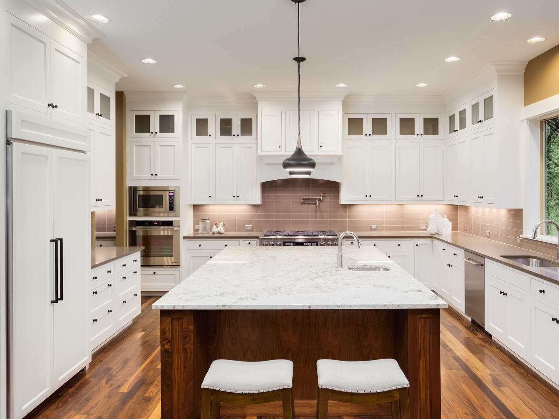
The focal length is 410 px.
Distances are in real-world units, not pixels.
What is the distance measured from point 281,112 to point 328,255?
8.66ft

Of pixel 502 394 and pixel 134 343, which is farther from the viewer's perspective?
pixel 134 343

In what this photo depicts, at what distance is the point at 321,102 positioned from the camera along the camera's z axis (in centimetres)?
552

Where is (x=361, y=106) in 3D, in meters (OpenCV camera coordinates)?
(1.20, -1.49, 5.82)

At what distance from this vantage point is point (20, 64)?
2683mm

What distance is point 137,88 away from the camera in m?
5.45

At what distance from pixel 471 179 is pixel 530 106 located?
112 centimetres

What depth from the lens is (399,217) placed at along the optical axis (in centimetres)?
606

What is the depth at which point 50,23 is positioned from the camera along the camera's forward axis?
3.01 m

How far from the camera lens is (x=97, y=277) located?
3.78 metres

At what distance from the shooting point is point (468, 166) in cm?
492

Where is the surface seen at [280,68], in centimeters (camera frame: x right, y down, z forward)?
(2, -152, 444)

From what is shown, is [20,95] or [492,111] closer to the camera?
[20,95]

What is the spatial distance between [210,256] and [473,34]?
4.09 m

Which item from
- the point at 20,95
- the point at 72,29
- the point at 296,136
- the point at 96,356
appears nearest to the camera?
the point at 20,95

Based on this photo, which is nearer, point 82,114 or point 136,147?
point 82,114

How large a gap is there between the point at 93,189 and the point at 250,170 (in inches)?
86.3

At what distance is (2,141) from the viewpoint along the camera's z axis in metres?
2.50

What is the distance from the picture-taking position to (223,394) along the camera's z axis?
1.91 meters

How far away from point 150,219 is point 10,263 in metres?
3.17

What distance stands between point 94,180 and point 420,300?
3.54 metres

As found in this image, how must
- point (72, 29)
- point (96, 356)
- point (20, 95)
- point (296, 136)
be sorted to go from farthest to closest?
point (296, 136) > point (96, 356) > point (72, 29) > point (20, 95)

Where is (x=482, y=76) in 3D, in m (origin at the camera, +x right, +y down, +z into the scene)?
(2.29, -1.50, 4.42)
